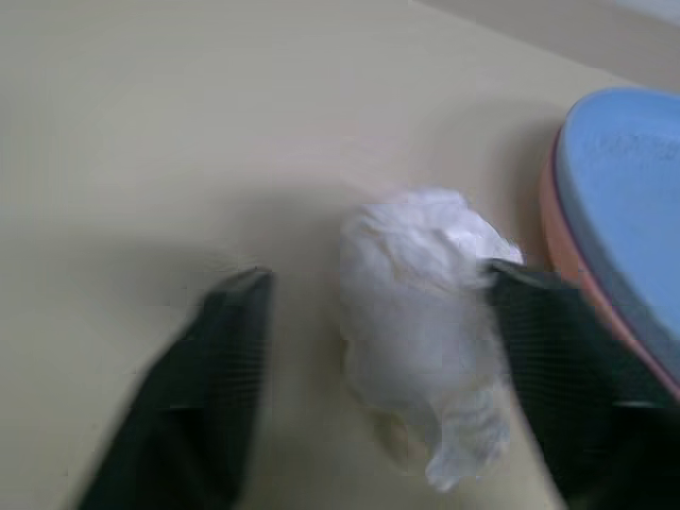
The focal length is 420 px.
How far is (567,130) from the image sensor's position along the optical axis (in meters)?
0.178

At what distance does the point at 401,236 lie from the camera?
103 mm

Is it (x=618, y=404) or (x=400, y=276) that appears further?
(x=400, y=276)

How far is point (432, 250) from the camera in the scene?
0.100 meters

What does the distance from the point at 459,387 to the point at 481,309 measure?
0.72 inches

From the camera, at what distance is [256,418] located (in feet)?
0.252

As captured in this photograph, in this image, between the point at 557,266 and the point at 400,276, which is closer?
the point at 400,276

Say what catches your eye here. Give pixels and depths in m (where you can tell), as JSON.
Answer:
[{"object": "crumpled white paper wad", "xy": [420, 319], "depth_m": 0.095}, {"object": "salmon pink plate", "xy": [558, 234]}]

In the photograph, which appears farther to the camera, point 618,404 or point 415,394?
point 415,394

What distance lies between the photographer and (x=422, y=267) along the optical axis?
0.099m

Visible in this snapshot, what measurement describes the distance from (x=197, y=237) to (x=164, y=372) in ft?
0.230

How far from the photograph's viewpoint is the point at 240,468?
72 millimetres

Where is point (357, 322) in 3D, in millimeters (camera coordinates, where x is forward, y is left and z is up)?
(100, -5, -16)

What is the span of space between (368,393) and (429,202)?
0.167 feet

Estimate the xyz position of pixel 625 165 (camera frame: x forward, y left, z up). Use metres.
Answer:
(0.196, -0.134, 0.041)

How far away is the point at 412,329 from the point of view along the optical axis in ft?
0.309

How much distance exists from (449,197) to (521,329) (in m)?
0.044

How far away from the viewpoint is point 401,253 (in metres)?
0.101
